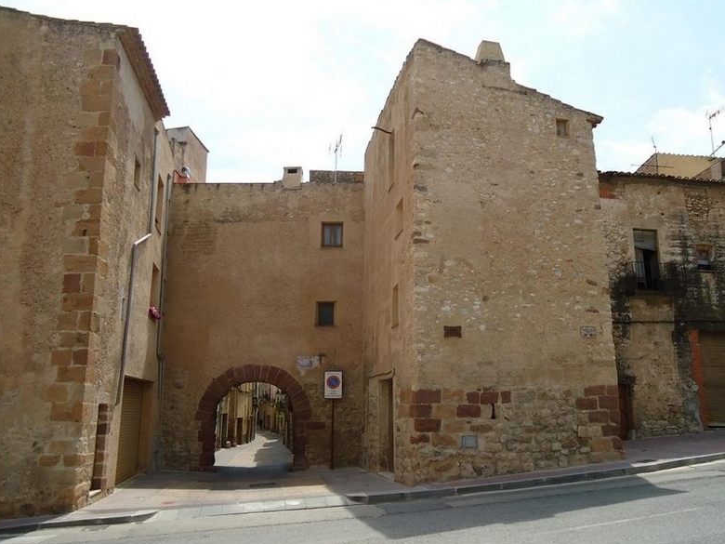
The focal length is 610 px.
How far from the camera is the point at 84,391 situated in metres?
8.76

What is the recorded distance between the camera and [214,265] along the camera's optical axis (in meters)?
15.4

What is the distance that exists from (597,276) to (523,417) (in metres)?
3.24

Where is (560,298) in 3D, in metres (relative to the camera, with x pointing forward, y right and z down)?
(11.69, 3.80, 0.52)

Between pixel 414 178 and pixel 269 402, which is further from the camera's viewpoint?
pixel 269 402

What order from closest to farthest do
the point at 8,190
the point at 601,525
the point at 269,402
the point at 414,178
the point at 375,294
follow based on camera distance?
the point at 601,525, the point at 8,190, the point at 414,178, the point at 375,294, the point at 269,402

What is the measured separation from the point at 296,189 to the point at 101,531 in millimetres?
9983

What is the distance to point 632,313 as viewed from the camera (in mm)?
15578

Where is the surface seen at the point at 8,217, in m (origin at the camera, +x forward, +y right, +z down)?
(9.11, -5.29, -0.82)

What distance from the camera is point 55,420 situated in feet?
28.4

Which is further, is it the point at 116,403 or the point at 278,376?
the point at 278,376

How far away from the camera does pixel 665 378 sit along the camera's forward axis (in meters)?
15.5

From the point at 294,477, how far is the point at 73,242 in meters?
6.78

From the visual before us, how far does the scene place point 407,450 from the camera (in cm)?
1062

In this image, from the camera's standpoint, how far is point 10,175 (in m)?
9.25

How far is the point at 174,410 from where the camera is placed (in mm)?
14482

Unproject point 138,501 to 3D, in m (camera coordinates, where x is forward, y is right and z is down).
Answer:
(9.54, -3.49, 3.59)

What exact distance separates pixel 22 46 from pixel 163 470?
936 cm

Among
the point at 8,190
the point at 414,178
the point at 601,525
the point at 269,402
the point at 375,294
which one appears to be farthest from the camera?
the point at 269,402

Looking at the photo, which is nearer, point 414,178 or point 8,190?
point 8,190

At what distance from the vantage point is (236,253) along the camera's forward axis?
15493 mm

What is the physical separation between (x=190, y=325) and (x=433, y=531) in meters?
9.61

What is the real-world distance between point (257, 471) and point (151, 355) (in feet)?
13.8
